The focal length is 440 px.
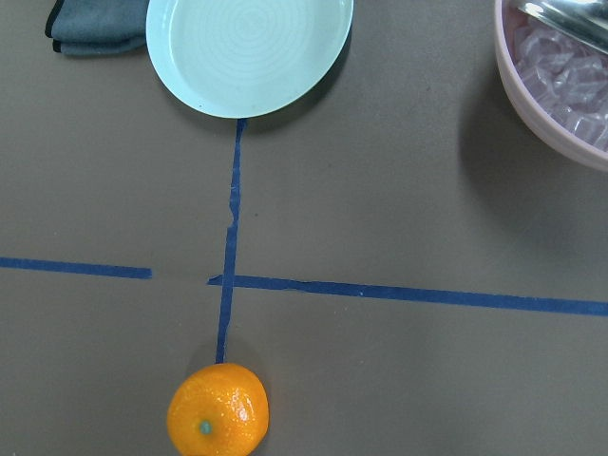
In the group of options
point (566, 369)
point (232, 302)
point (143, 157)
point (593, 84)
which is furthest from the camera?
point (143, 157)

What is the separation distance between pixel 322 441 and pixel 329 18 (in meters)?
0.349

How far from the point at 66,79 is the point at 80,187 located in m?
0.111

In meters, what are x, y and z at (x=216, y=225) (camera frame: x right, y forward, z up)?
(-0.078, 0.383, 0.001)

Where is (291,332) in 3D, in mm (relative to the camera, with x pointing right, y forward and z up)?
(-11, 360, -86)

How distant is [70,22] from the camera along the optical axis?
0.415 meters

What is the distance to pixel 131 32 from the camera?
0.404 meters

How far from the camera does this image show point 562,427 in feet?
1.026

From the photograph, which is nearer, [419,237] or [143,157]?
[419,237]

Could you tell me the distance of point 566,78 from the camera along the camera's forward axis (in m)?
0.285

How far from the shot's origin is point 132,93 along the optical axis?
0.414 meters

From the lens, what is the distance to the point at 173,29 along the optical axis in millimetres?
404

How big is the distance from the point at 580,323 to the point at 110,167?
41.2cm

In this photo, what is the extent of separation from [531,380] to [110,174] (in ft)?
1.289

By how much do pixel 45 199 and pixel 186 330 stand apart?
192 millimetres

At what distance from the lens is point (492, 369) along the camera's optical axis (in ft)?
1.070

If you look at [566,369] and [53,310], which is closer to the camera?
[566,369]

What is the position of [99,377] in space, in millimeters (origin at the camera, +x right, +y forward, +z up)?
(-184, 393, -135)

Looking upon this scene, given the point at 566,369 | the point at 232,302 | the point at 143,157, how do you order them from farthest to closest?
the point at 143,157 > the point at 232,302 > the point at 566,369

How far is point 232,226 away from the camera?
1.245ft

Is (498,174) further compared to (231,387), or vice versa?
(498,174)

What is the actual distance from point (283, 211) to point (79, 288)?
20.6cm

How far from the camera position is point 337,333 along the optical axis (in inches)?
13.86
